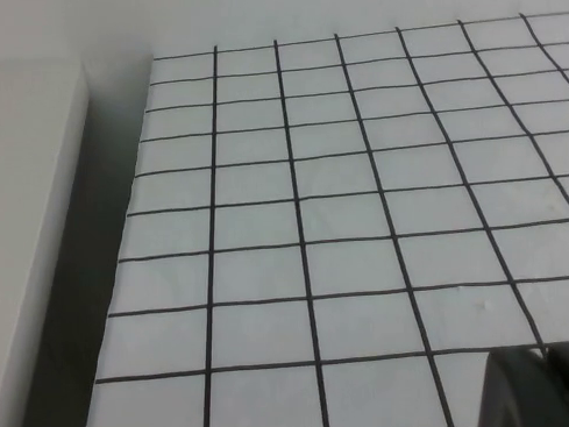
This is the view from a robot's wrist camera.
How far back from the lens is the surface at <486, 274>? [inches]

approx. 14.2 in

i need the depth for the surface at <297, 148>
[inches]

approx. 18.2 in

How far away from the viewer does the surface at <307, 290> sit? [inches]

approx. 14.2 in

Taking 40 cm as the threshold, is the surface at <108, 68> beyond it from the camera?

yes

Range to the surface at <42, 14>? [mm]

approx. 560 mm

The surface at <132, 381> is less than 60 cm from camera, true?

yes

